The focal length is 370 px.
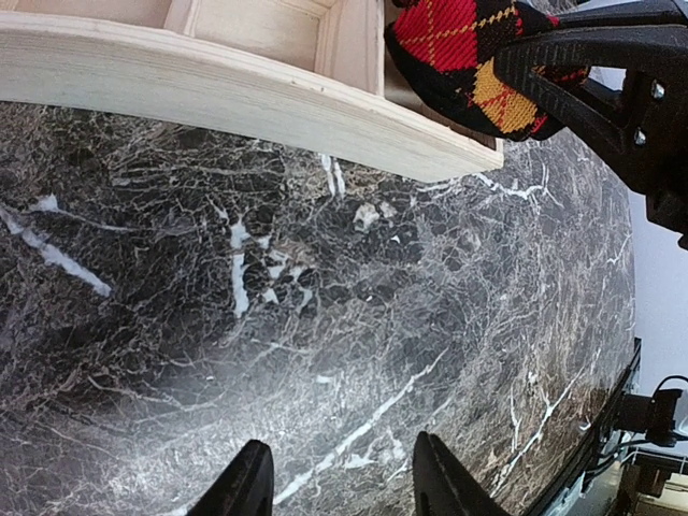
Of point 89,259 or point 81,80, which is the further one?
point 89,259

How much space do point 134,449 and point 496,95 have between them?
0.205 meters

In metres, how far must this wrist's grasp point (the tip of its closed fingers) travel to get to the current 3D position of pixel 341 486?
0.105

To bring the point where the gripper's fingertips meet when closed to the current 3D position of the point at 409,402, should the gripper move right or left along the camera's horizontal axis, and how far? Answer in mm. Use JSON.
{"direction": "right", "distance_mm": 40}

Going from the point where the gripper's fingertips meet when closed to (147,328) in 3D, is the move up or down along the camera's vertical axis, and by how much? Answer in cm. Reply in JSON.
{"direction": "up", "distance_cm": 2.8}

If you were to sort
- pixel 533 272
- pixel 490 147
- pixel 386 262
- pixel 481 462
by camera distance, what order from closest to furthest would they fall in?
1. pixel 490 147
2. pixel 386 262
3. pixel 481 462
4. pixel 533 272

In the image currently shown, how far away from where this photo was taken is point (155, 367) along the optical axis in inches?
5.06

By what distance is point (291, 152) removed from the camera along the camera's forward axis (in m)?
0.162

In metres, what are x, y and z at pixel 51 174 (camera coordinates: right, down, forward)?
(-0.106, -0.032, 0.107)

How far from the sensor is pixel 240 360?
14.8 cm

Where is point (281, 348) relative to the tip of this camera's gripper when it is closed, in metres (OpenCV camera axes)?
(-0.026, -0.015, 0.066)

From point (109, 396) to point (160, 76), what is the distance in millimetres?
116

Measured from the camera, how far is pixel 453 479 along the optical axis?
0.215 feet

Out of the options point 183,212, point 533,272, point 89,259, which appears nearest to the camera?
point 89,259

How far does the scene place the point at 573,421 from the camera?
352 millimetres

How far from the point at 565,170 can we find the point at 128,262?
0.396 m

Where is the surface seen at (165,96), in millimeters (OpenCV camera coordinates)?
(-58, -56, 109)

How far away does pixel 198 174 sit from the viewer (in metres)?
0.140

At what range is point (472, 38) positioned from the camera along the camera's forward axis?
112 mm

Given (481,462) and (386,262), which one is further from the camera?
(481,462)

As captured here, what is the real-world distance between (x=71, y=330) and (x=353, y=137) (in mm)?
135

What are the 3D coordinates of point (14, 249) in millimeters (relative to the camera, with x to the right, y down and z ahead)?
(-117, -3, 100)

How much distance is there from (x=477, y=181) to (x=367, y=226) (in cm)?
10.5

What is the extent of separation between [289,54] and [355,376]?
6.38 inches

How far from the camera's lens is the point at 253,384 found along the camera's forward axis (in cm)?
15.0

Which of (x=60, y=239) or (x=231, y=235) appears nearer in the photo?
(x=60, y=239)

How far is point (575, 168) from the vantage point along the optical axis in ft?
1.148
